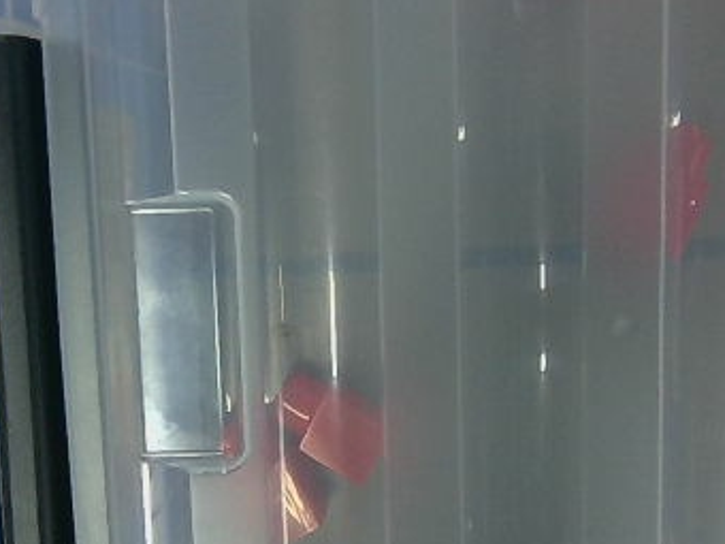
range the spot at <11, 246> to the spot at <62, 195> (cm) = 2.1
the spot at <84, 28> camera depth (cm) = 29.2
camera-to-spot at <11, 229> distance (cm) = 28.2
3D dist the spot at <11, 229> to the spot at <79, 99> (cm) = 4.2
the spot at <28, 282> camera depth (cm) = 28.4
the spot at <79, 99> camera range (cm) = 28.9
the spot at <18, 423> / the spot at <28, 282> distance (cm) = 4.1
